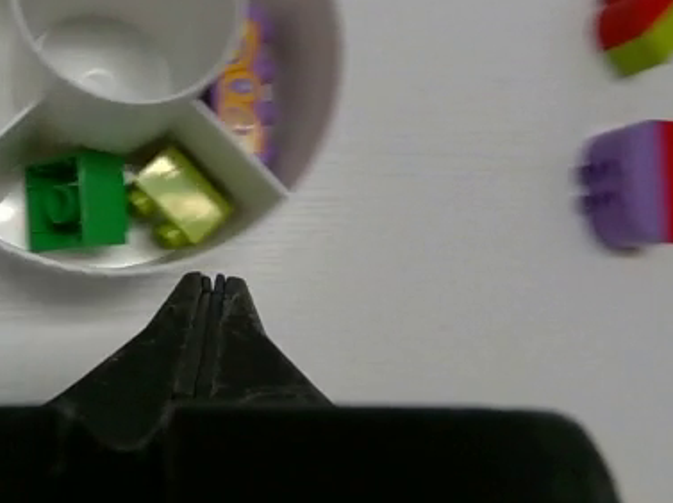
Would shoving the green cube near 77,189 rightward bring it closer to the middle of the picture?
yes
If the arm must stay on the far side of the green cube near 77,189 from the purple brick near 620,172, which side of the green cube near 77,189 should it be on, right or left?
left
With view-space z negative in front of the camera, would the green cube near 77,189 or the purple brick near 620,172 have a z of greater magnitude? Answer the green cube near 77,189 or the purple brick near 620,172.
the purple brick
